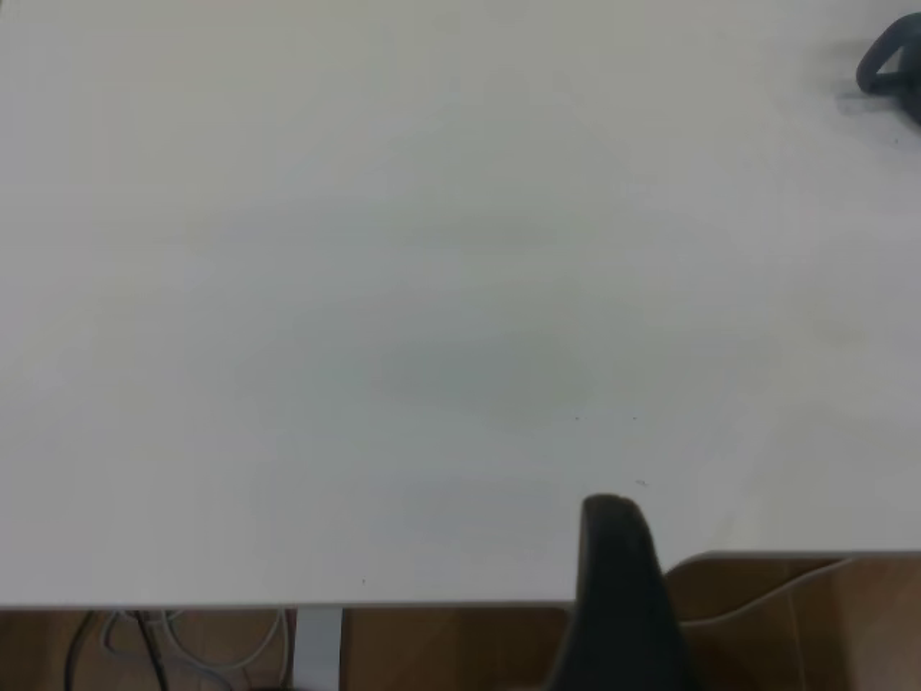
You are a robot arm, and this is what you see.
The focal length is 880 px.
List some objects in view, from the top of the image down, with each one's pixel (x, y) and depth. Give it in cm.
1. white cable: [179, 647], 123.2 cm
2. black cable: [72, 654], 123.0 cm

